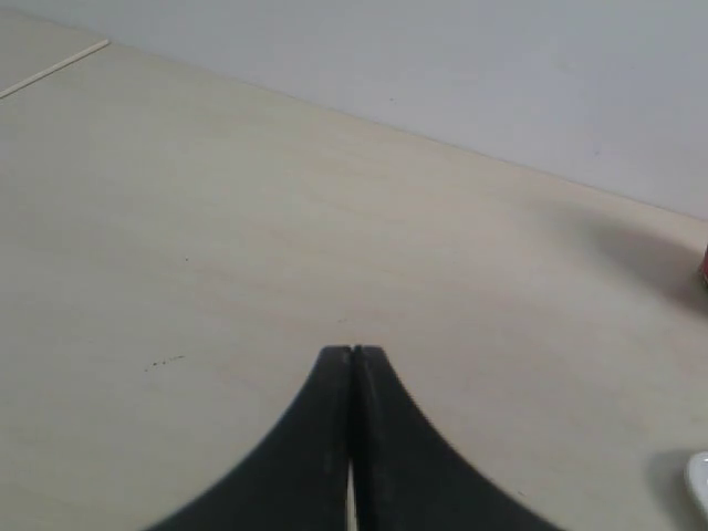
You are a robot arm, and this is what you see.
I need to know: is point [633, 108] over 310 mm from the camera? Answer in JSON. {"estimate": true}
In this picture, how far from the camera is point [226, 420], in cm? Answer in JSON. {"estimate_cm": 29.8}
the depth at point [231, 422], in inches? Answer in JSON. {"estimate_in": 11.8}
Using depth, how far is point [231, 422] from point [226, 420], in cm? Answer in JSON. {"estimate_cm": 0.3}
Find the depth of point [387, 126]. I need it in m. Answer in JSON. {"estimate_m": 0.677}
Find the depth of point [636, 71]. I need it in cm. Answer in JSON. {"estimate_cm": 60.0}
